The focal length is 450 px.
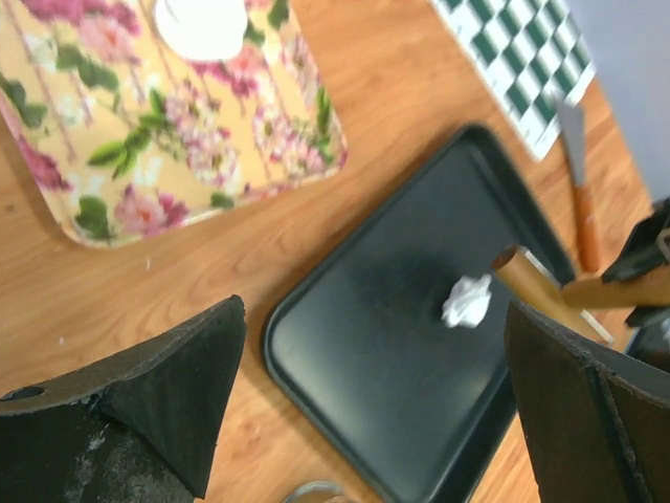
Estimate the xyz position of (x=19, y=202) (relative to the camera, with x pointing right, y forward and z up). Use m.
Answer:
(-0.180, 0.276, 0.028)

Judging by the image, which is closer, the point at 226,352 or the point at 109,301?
the point at 226,352

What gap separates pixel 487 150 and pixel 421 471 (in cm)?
32.6

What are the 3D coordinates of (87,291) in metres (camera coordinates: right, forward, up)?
(-0.148, 0.285, -0.024)

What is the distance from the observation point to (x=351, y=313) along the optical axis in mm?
371

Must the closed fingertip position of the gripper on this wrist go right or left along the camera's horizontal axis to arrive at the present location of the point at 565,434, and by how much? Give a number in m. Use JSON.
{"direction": "right", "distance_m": 0.038}

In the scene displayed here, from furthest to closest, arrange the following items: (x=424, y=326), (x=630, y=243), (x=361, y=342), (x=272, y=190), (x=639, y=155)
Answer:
1. (x=639, y=155)
2. (x=424, y=326)
3. (x=361, y=342)
4. (x=272, y=190)
5. (x=630, y=243)

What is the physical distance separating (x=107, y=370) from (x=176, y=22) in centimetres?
30.7

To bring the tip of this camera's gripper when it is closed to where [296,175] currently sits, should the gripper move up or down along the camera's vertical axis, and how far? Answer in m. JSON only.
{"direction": "up", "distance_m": 0.079}

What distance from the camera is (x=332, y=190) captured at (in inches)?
15.12

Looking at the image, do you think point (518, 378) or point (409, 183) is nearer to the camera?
point (518, 378)

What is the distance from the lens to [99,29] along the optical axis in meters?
0.31

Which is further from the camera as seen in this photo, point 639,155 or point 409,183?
point 639,155

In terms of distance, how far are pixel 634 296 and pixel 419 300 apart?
0.18 metres

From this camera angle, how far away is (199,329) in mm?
115

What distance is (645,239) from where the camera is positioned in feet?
0.91

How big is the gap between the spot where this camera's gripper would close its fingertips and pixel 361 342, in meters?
0.23

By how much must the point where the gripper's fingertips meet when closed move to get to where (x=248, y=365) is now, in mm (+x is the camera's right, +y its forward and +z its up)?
(-73, 176, -61)

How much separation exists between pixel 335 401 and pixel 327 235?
0.13 meters

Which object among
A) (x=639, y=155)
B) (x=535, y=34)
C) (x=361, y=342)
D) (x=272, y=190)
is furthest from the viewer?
(x=639, y=155)

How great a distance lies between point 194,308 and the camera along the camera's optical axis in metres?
0.31

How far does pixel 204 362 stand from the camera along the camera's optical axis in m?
0.12

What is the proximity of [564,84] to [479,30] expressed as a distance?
16.8cm

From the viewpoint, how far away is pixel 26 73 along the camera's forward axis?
0.935 feet

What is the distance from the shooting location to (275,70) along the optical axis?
1.217 feet

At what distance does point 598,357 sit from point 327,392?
278 millimetres

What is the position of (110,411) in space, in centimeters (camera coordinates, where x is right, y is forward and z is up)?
(-3.7, 7.8, -2.6)
